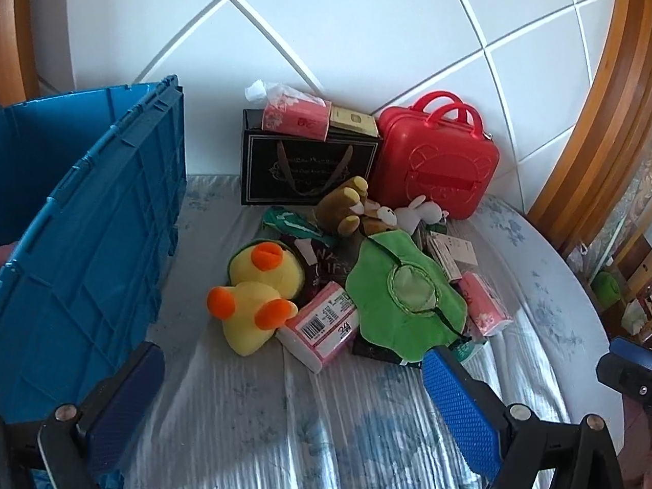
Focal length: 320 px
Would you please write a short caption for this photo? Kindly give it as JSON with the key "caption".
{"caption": "Plush toys, tissue packs and other items piled on a covered table beside a blue crate"}
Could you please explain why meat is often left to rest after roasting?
Resting lets the juices settle back through the meat, so less is lost when it is carved.
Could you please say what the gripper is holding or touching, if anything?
The gripper does not appear to be holding or touching anything.
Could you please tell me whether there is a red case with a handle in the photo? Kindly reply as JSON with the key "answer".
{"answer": "yes"}
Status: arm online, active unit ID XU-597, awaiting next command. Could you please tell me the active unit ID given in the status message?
The active unit ID is XU-597.
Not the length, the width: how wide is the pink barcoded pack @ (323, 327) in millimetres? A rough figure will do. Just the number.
80
